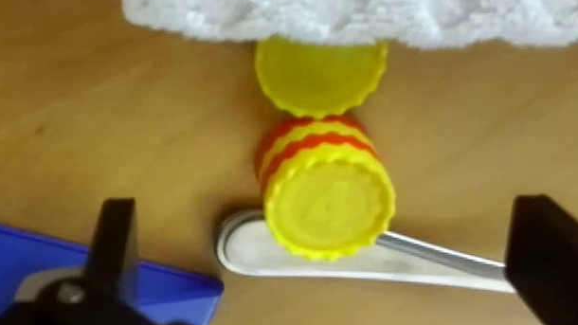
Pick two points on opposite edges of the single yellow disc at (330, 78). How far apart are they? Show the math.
True span: about 3.0 cm
Opposite edges: (256, 75), (379, 81)
Span in the image = sqrt((379 - 256)^2 + (81 - 75)^2) = 123 px
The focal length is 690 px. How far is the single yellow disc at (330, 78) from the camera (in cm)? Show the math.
Depth = focal length * true span / span in the image = 690 * 3.0 / 123 = 16.8 cm
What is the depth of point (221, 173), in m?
0.191
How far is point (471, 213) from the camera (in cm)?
20.5
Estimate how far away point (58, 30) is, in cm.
16.7
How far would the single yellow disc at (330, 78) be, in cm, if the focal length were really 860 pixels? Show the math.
Depth = focal length * true span / span in the image = 860 * 3.0 / 123 = 21.0 cm
